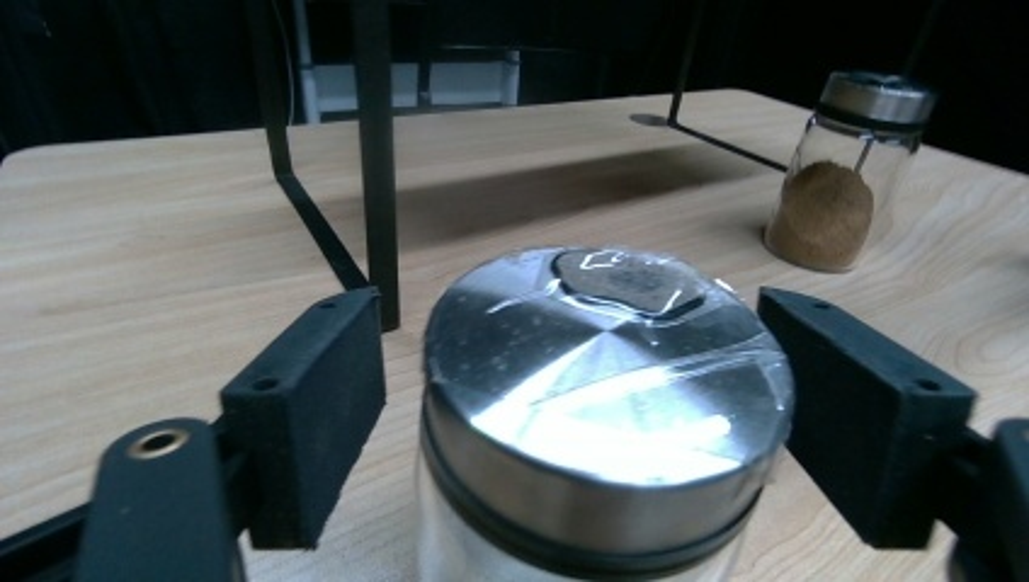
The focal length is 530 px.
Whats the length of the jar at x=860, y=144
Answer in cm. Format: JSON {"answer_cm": 9.5}
